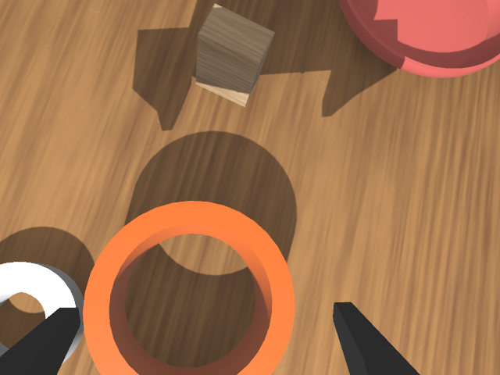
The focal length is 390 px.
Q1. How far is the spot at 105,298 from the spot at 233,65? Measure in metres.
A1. 0.14 m.

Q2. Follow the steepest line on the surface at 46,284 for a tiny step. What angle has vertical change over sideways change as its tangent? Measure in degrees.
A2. 0 deg.

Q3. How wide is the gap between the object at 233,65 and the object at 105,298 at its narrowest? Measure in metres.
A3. 0.08 m.

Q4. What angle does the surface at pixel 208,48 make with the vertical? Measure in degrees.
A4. 0 deg.

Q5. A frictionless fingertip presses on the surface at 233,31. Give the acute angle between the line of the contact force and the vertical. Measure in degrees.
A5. 0 deg.

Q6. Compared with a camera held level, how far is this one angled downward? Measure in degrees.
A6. 74 deg.

